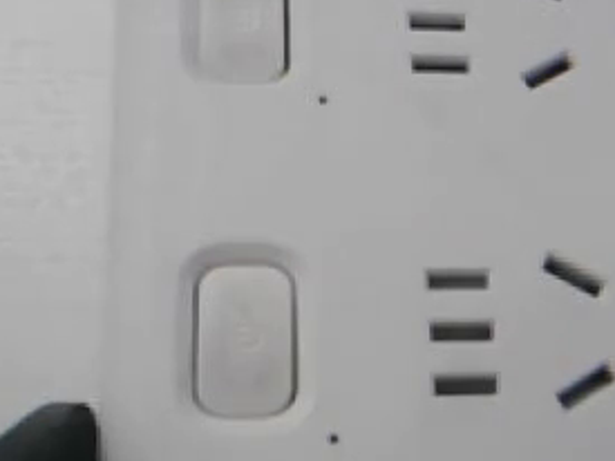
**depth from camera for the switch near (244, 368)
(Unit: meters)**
roughly 0.120 m

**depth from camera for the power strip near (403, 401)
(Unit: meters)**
roughly 0.120 m

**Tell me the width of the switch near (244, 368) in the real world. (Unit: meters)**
roughly 0.010 m

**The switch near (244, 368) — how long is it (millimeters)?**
roughly 17 mm

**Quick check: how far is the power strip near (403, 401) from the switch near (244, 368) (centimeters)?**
roughly 1.8 cm

